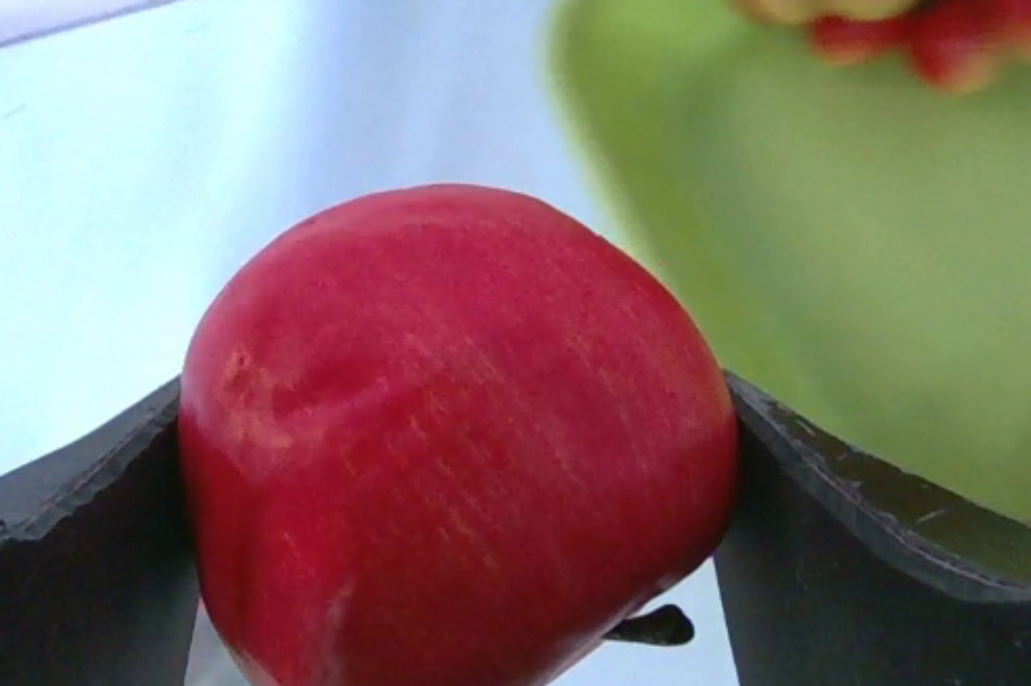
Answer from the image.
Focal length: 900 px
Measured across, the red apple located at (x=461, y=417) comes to 66 millimeters.
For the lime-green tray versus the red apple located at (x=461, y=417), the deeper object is the lime-green tray.
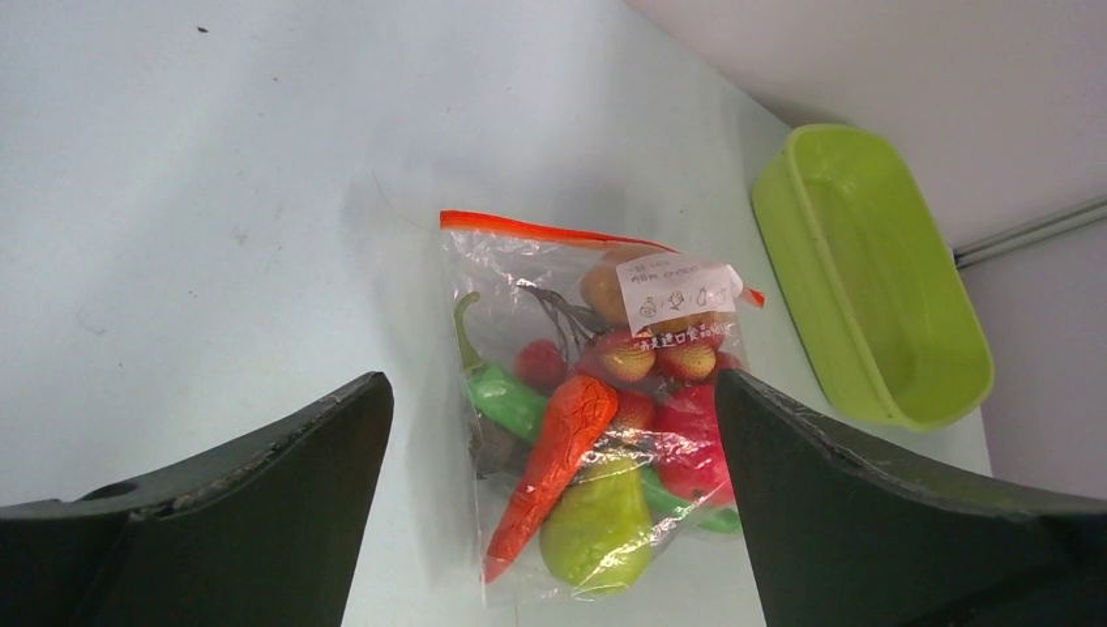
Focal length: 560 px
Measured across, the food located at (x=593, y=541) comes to 67 millimeters.
